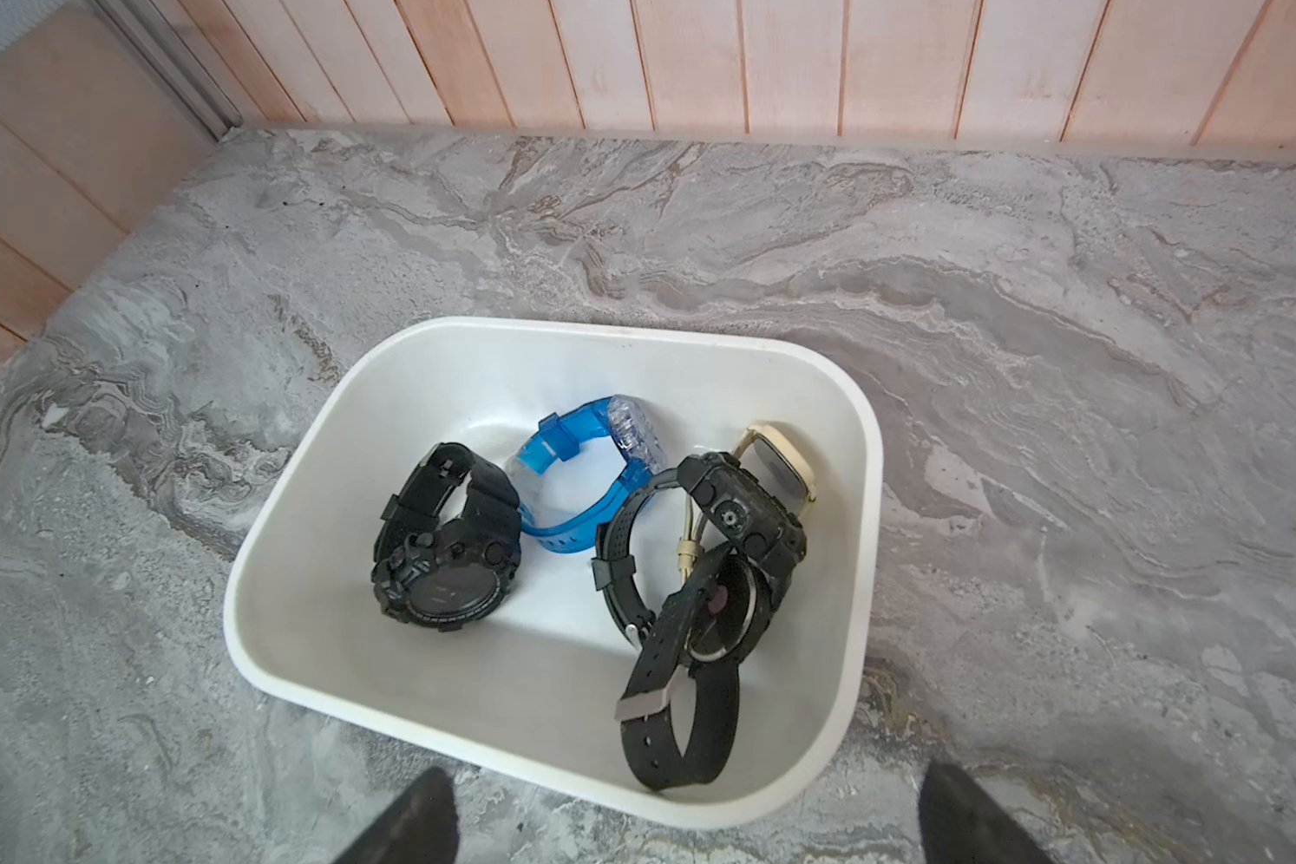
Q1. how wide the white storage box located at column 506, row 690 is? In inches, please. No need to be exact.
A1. 7

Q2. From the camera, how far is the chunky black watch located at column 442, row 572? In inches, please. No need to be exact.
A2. 9

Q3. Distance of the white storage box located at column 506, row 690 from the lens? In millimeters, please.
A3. 253

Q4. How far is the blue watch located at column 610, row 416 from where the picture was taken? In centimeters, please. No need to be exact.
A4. 27

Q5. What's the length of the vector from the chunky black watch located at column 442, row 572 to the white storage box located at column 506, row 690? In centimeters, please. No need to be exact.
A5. 6

